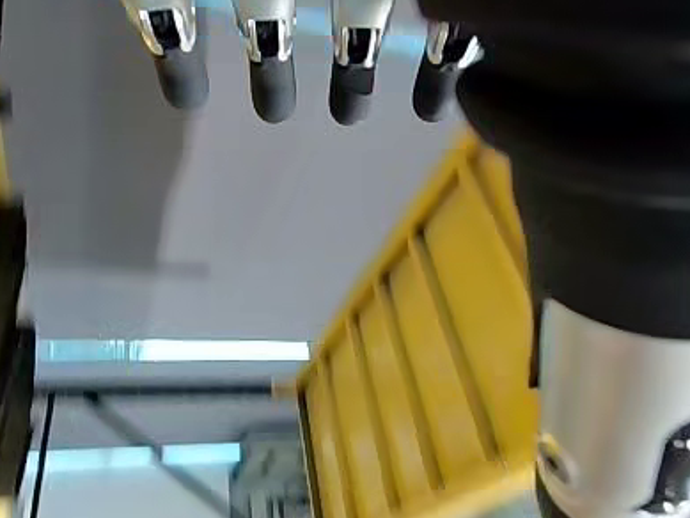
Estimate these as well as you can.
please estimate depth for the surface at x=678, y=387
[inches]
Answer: 3.2 inches
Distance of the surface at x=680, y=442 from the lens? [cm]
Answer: 11.4 centimetres
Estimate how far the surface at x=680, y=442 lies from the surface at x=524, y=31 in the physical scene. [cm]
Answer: 9.7 centimetres
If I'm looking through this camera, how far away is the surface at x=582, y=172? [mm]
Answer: 67 millimetres
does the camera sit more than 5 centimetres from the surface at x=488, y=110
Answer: yes
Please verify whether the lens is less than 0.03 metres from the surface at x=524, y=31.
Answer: no
